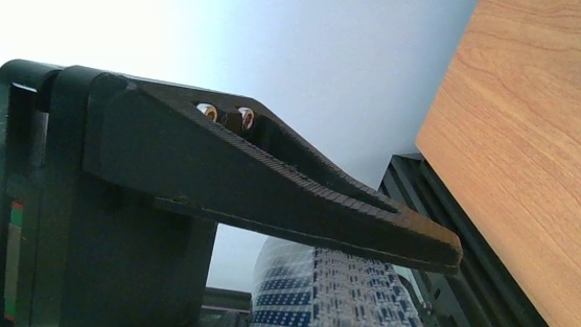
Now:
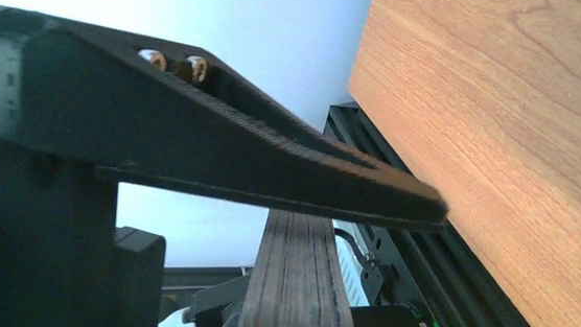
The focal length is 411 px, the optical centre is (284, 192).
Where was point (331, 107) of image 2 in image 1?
[394, 156]
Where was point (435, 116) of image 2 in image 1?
[509, 183]
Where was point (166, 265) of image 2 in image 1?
[214, 286]
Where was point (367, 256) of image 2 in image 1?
[424, 304]
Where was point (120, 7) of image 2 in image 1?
[218, 49]
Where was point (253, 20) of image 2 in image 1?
[334, 71]
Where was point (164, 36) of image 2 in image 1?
[252, 77]
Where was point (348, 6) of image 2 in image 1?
[423, 67]
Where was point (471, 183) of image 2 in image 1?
[543, 250]
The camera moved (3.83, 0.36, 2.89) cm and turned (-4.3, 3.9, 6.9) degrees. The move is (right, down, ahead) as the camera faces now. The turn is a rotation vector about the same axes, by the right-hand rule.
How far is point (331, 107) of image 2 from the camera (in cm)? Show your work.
Same point in image 1: (394, 156)
Lens distortion: small
Corrected for the turn = (394, 156) rotated by (4.3, -3.9, -6.9) degrees = (359, 114)
Disparity in x = 359 - 331 = 28 px
Pixels from centre = 359 - 284 = 75 px
Depth = (focal length * move right - pixels from centre * move ahead) / disparity = (411 * 3.83 - 75 * 2.89) / 28 = (1574.13 - 216.75) / 28 = 1357.38 / 28 = 48.5 cm
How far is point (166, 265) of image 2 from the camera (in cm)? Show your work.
Same point in image 1: (214, 286)
Lens distortion: small
Corrected for the turn = (214, 286) rotated by (4.3, -3.9, -6.9) degrees = (196, 264)
Disparity in x = 196 - 166 = 30 px
Pixels from centre = 196 - 284 = -88 px
Depth = (focal length * move right - pixels from centre * move ahead) / disparity = (411 * 3.83 - (-88) * 2.89) / 30 = (1574.13 - (-254.32)) / 30 = 1828.45 / 30 = 60.9 cm
